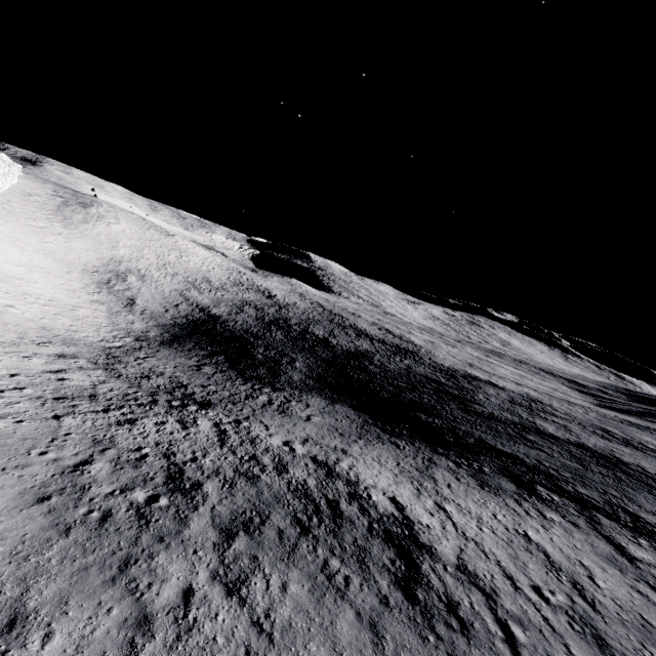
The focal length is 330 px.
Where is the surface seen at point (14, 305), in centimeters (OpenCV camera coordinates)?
(-3571, -251, 3741)

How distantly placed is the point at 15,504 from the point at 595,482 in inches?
1450

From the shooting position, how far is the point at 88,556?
8867 mm

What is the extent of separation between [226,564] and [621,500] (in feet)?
97.1

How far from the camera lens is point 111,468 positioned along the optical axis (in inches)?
529

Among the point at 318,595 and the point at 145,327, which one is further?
the point at 145,327

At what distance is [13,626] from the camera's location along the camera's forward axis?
6656 mm

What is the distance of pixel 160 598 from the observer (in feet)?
27.0

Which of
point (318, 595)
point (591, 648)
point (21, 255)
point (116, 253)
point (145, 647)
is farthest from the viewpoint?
point (116, 253)

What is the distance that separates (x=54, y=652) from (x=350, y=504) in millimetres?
11547

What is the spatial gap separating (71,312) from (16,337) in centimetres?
1707

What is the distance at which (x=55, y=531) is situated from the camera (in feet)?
30.7

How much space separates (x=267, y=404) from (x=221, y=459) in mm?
14985

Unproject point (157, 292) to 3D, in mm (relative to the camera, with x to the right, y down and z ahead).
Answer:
(-34926, -7237, 67125)

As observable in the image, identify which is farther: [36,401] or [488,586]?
[36,401]

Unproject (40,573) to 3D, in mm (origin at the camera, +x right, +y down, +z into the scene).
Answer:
(-6982, 5961, 7965)

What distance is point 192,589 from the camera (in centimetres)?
874

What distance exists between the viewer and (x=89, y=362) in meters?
30.7

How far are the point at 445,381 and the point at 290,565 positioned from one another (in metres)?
51.6

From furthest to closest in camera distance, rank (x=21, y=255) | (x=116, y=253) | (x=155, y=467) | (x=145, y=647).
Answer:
(x=116, y=253) > (x=21, y=255) > (x=155, y=467) > (x=145, y=647)

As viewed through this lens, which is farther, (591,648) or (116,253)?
(116,253)

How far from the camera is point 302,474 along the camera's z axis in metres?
18.0

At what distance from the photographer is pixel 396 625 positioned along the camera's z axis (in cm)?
936
